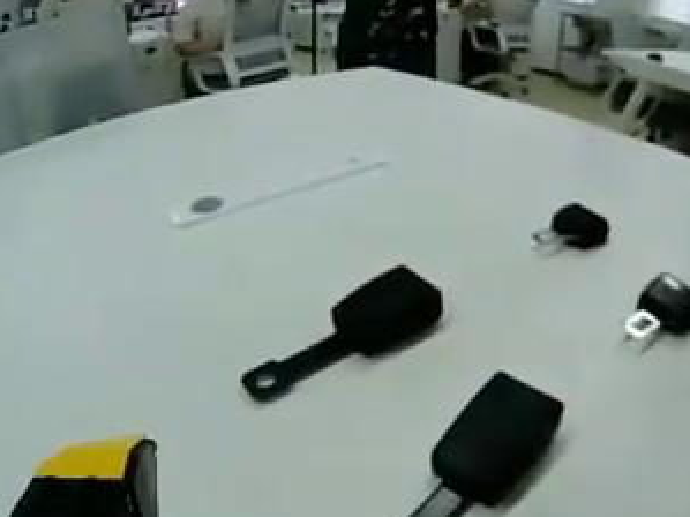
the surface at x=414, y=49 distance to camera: 293.3 centimetres
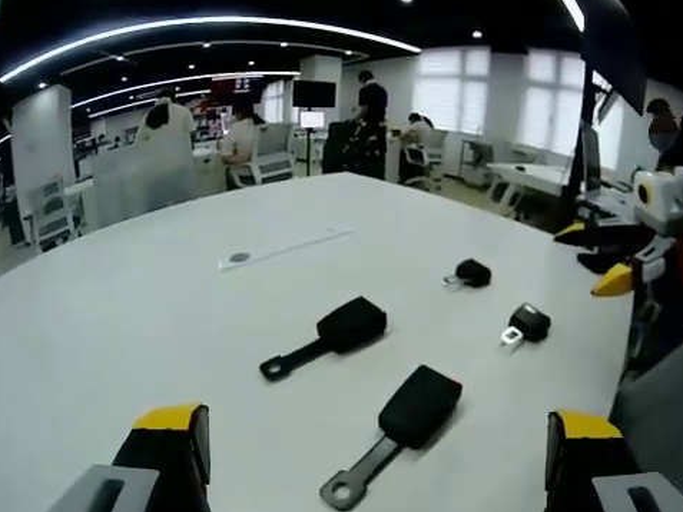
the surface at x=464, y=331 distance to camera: 36.5 centimetres
